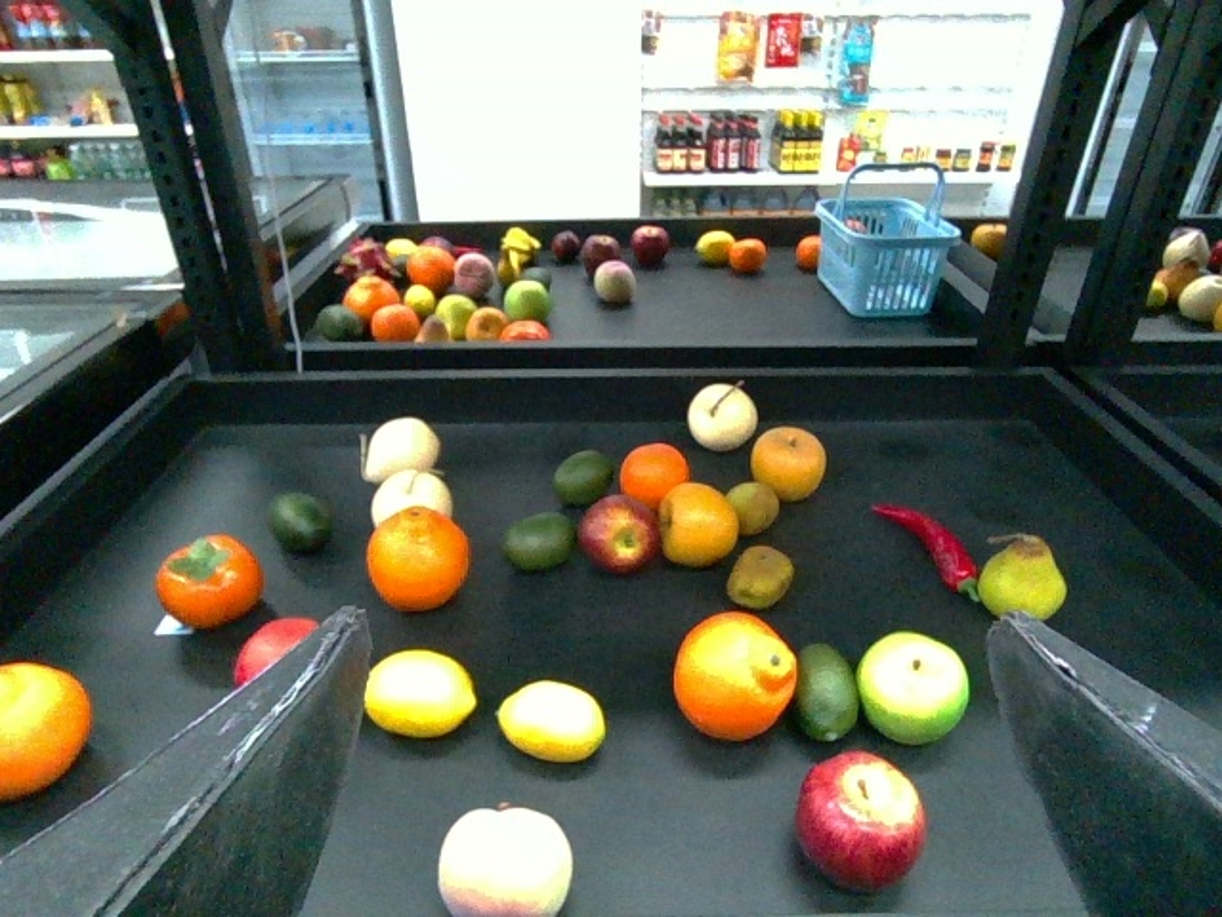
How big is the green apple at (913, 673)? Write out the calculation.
Physical size ≈ 8.6 cm
Endpoints: (913, 633), (913, 744)
Apparent size = 744 - 633 = 111 px
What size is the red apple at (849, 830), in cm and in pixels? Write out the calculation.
Physical size ≈ 8.2 cm
Endpoints: (815, 865), (904, 776)
Apparent size = sqrt((904 - 815)^2 + (865 - 776)^2) = 126 px
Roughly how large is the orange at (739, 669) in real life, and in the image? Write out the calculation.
Physical size ≈ 9.6 cm
Endpoints: (689, 720), (777, 632)
Apparent size = sqrt((777 - 689)^2 + (720 - 632)^2) = 124 px
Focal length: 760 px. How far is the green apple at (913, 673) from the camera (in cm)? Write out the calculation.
Distance = focal length * physical size / apparent size = 760 * 8.6 / 111 = 58.9 cm
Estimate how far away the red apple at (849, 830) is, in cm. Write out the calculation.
Distance = focal length * physical size / apparent size = 760 * 8.2 / 126 = 49.5 cm
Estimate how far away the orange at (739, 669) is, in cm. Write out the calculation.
Distance = focal length * physical size / apparent size = 760 * 9.6 / 124 = 58.8 cm
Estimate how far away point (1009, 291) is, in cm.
105.7
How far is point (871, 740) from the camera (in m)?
0.59
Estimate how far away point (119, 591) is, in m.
0.77
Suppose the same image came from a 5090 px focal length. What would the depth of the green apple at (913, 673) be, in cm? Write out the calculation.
Distance = focal length * physical size / apparent size = 5090 * 8.6 / 111 = 394.4 cm
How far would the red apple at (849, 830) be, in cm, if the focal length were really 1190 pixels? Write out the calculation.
Distance = focal length * physical size / apparent size = 1190 * 8.2 / 126 = 77.4 cm
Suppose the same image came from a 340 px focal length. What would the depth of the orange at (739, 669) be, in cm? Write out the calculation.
Distance = focal length * physical size / apparent size = 340 * 9.6 / 124 = 26.3 cm
